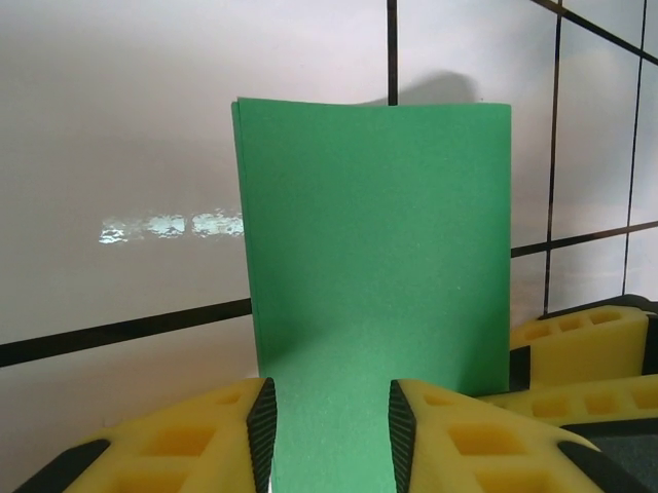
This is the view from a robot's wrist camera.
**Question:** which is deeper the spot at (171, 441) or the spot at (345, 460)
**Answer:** The spot at (345, 460)

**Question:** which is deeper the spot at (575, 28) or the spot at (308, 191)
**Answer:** The spot at (575, 28)

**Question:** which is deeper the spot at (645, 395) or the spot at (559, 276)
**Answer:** The spot at (559, 276)

